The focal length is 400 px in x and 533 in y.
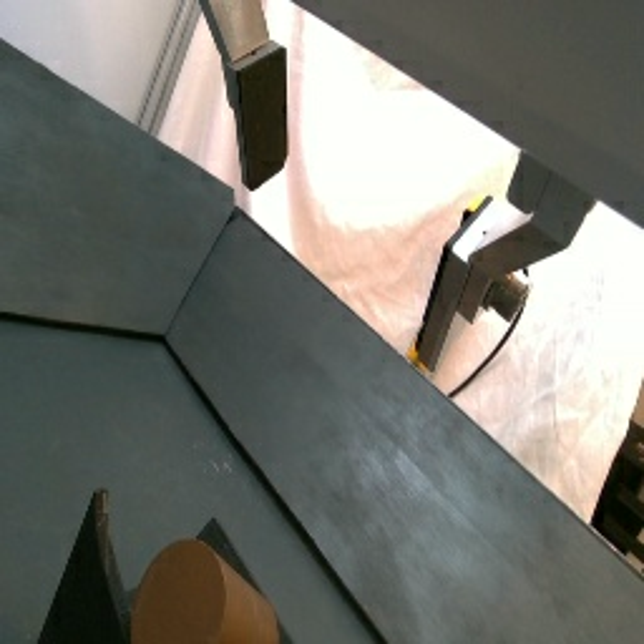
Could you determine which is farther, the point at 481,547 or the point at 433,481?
the point at 433,481

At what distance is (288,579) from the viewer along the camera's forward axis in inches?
13.09

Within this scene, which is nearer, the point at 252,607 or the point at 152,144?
the point at 252,607

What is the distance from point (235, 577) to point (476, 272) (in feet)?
0.472

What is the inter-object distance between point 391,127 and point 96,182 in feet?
1.402

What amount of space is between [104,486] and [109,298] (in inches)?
8.18

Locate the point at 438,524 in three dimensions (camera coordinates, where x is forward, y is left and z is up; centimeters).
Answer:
(38.0, -12.1, -14.5)

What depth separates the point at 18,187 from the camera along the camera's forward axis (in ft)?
1.245

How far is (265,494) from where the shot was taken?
15.89 inches

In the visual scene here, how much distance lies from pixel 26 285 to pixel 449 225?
516mm

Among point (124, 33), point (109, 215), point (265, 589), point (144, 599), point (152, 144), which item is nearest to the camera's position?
point (144, 599)

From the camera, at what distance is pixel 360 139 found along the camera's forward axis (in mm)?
648

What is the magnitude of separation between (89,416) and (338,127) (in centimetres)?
51.4

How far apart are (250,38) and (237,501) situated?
315mm

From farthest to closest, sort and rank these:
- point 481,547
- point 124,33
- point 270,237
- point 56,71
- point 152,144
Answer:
1. point 124,33
2. point 56,71
3. point 270,237
4. point 152,144
5. point 481,547

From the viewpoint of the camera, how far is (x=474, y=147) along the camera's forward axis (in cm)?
56.9

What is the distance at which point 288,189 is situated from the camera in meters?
0.713

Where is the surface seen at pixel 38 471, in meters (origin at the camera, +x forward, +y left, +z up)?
(0.270, 0.191, -0.076)

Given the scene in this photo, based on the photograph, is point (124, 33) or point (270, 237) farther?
point (124, 33)

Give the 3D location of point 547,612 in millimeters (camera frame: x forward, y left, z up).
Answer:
(341, -203, -189)

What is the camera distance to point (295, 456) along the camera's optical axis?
1.372 feet

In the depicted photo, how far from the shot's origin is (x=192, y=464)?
372 millimetres

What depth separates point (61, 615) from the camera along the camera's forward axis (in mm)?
189
